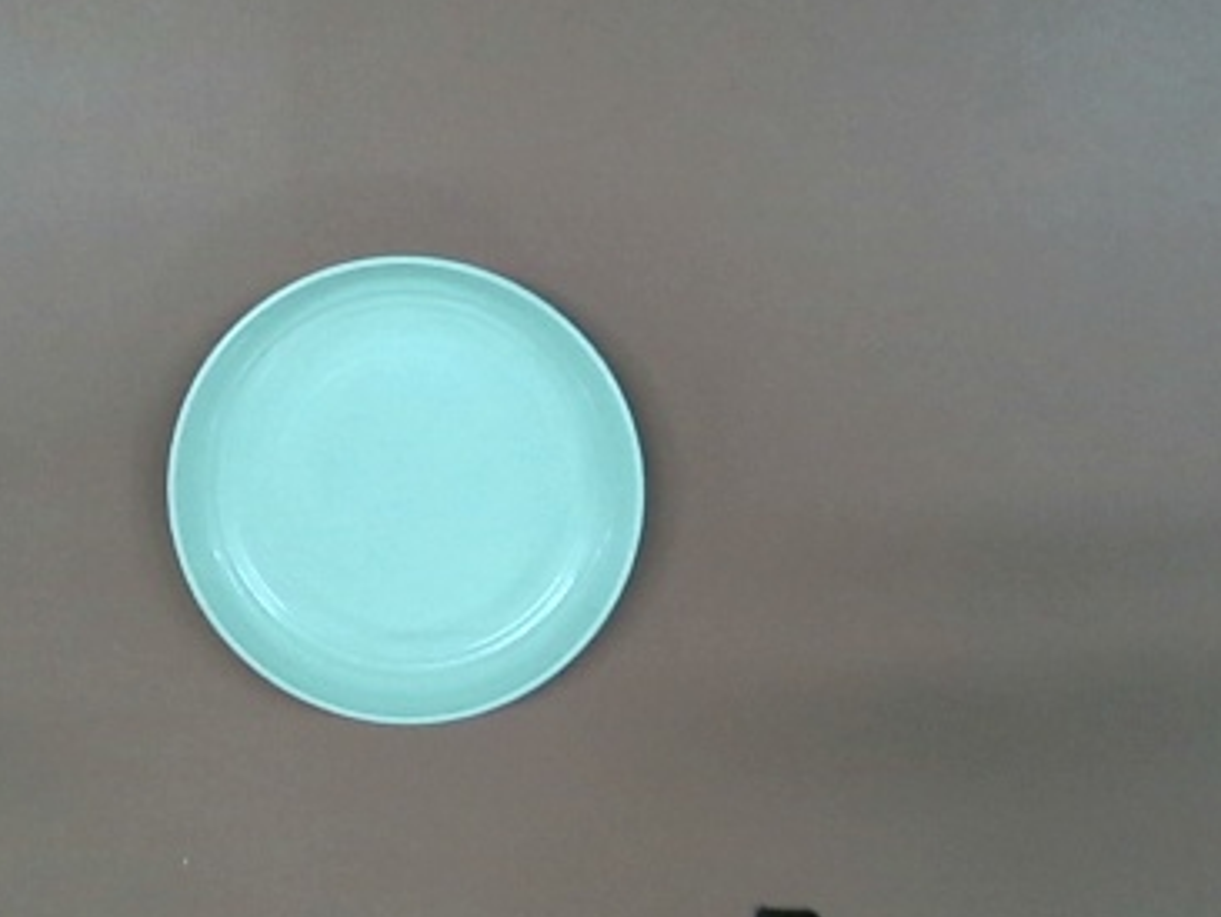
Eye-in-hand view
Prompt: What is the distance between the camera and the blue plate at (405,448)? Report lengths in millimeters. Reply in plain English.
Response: Along the camera's viewing axis, the blue plate at (405,448) is 556 mm out.

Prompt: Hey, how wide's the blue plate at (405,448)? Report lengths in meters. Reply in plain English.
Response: The real-world width of the blue plate at (405,448) is close to 0.197 m.

